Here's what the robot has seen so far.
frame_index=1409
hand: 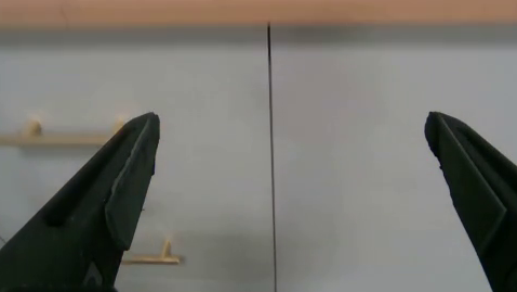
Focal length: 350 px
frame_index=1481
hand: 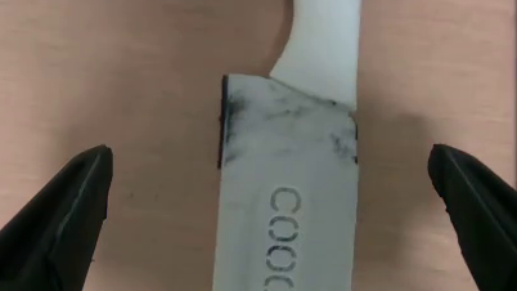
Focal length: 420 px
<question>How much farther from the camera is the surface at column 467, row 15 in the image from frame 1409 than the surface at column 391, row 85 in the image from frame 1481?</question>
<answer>3.4 inches</answer>
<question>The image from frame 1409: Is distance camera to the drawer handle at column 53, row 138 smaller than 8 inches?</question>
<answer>Nope</answer>
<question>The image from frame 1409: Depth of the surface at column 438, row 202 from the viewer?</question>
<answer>18.0 inches</answer>
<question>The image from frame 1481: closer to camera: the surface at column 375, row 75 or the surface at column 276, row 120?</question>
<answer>The surface at column 276, row 120</answer>
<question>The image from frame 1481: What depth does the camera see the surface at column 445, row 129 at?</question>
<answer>7.0 inches</answer>
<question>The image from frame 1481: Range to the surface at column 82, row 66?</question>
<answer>6.7 inches</answer>
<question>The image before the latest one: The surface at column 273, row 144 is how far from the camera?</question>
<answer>15.2 inches</answer>
